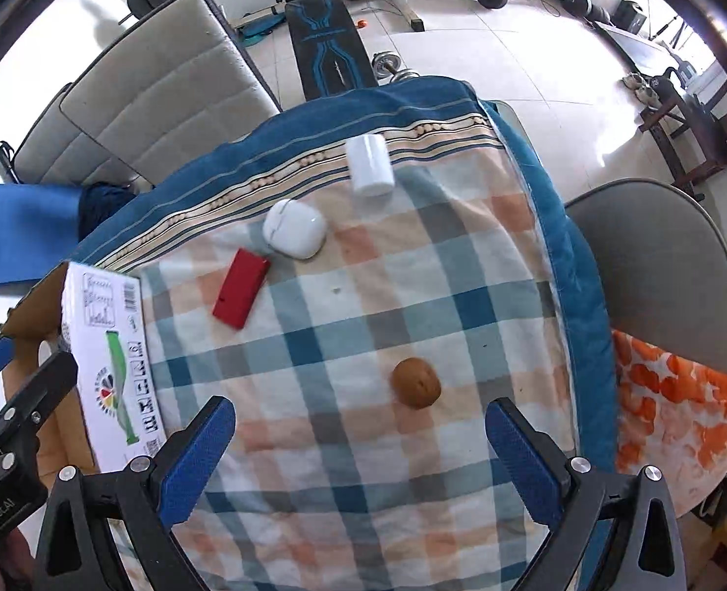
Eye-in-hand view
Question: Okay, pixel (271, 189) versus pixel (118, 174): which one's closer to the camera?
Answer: Pixel (271, 189)

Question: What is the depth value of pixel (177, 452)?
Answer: 6.6 cm

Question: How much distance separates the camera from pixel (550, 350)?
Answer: 20.5 cm

